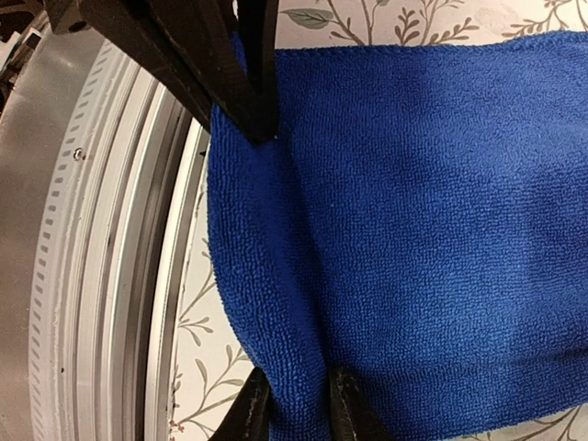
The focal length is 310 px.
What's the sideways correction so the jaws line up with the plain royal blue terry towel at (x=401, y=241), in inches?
right: 1.2 inches
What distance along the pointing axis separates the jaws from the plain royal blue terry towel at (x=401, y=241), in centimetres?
around 1.7 centimetres
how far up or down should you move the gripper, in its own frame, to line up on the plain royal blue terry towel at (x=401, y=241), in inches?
up: 1.7 inches
